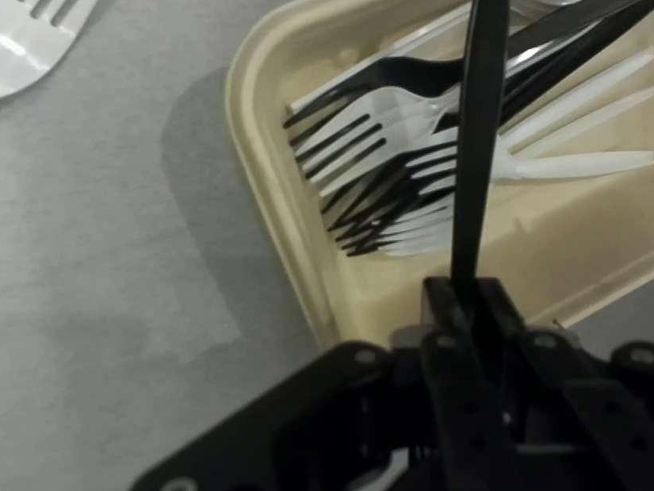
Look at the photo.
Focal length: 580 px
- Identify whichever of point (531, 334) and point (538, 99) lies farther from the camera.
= point (538, 99)
